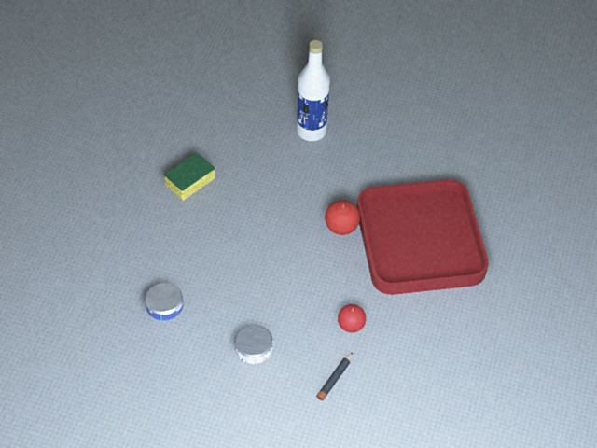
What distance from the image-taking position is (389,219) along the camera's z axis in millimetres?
2957

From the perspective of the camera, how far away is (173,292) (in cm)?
277.8

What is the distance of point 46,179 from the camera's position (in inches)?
118.45

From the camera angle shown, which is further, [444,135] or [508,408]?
[444,135]

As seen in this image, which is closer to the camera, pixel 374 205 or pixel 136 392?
pixel 136 392

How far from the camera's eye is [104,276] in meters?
2.84

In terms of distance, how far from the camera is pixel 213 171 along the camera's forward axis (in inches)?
117.91

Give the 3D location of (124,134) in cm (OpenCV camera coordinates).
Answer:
(-43.7, -22.4, 310.1)

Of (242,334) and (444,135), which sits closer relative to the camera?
(242,334)

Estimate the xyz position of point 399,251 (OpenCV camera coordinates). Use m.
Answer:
(0.238, 0.065, 2.902)

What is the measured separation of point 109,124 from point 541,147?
1.09 meters

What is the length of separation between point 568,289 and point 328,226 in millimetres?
574

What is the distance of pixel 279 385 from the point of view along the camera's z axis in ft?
8.80

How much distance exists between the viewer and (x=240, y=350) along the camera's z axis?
2.69 metres

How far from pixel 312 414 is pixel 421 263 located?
1.549 feet

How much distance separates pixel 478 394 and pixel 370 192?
22.70 inches

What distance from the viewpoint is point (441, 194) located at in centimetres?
300.8

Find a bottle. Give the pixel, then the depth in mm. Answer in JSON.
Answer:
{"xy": [312, 96], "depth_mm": 2973}
